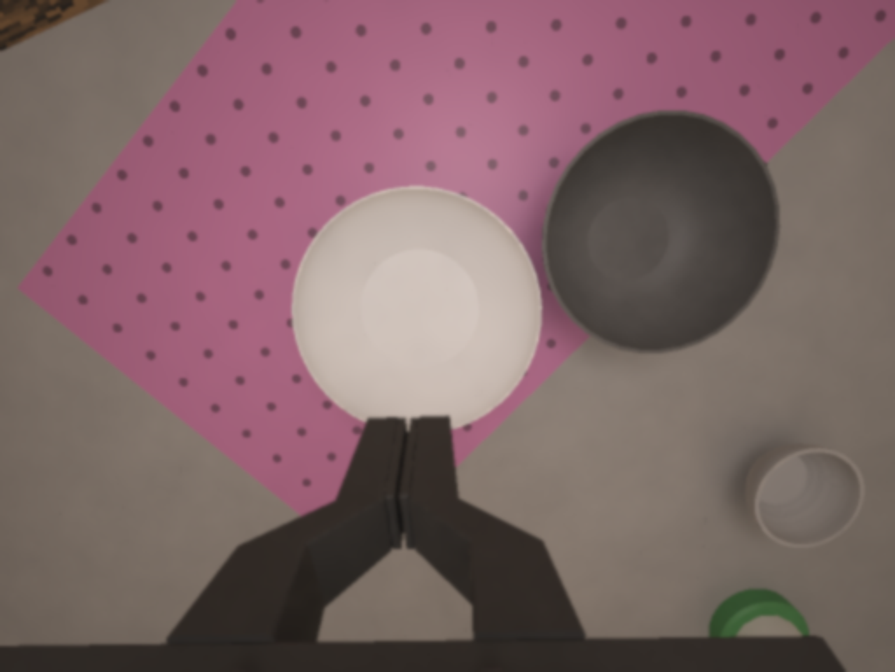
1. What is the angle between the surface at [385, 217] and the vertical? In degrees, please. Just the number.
48
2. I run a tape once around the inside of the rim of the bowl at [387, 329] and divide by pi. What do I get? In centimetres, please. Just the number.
19.0
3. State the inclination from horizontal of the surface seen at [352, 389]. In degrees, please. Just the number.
48
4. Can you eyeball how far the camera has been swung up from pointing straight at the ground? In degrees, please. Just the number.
11
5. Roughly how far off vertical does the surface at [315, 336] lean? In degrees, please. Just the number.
40
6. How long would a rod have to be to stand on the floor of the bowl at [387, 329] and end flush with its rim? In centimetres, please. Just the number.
4.3
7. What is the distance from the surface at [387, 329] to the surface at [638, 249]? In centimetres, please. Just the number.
22.8
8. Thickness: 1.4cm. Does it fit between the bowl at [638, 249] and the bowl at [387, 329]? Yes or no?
no
